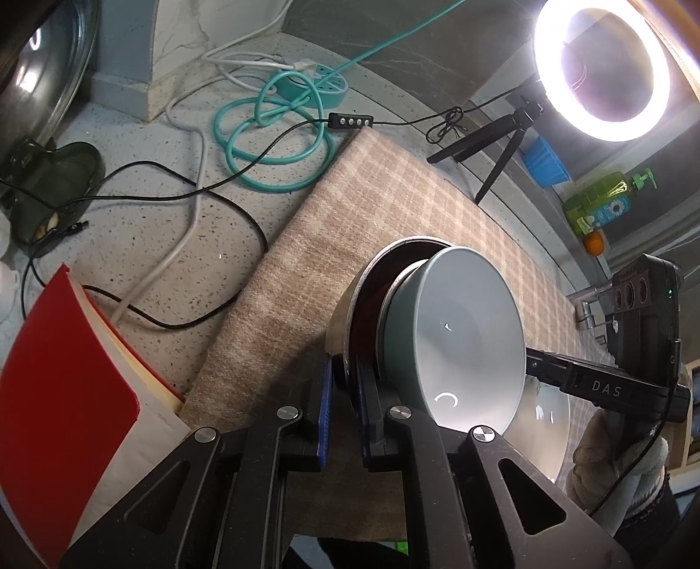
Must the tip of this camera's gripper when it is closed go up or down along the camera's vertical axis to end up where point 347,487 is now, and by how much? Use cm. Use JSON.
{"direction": "down", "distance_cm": 11.0}

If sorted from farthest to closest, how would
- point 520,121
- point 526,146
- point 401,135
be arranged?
point 526,146 > point 401,135 > point 520,121

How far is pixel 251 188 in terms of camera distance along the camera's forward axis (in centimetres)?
23.4

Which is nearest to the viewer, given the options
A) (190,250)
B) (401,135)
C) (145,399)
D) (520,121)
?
(145,399)

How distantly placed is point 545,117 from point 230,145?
2.036ft

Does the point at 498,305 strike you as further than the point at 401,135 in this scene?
No

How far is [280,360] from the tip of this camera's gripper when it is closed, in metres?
0.060

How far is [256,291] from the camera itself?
176 millimetres

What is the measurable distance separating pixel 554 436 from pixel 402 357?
1.091 ft

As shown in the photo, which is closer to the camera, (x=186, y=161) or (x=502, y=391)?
(x=502, y=391)

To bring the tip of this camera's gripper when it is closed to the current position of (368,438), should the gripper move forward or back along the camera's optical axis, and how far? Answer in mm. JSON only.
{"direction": "back", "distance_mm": 60}

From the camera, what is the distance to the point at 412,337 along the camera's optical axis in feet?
0.331

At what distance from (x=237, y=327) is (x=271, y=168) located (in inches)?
6.91

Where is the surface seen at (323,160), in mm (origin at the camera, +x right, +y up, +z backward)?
(-25, 150, -285)

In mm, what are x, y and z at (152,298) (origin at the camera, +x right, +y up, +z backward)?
(-147, -6, -167)

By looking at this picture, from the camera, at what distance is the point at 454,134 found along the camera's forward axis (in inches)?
15.71

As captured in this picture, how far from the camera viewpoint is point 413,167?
305 mm

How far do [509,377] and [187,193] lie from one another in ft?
0.971

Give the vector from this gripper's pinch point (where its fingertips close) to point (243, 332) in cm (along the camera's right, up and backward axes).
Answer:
(-6.6, 0.7, -3.4)

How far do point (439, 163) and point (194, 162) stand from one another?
370 mm

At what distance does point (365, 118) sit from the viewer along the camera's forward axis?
30.3cm

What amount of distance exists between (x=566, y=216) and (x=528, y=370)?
1.803 ft

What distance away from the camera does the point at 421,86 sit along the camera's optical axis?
351 millimetres

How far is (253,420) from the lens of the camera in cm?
15.1

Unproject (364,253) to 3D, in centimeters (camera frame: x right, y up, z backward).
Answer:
(1.6, 3.1, -22.5)

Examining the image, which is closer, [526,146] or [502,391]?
[502,391]

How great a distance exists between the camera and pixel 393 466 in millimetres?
66
